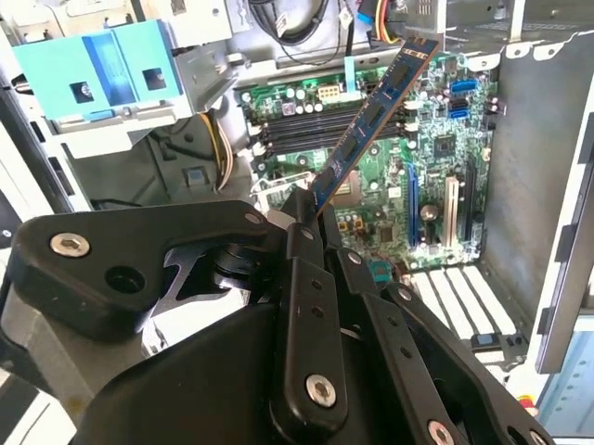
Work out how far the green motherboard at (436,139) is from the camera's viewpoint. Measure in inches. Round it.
15 in.
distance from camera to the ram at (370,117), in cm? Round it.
It's 14 cm away.
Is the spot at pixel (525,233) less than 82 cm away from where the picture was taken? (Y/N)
Y
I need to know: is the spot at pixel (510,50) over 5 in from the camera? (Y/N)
Y
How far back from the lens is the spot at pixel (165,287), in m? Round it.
Estimated at 0.09 m.
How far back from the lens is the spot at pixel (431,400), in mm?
Depth: 70 mm.
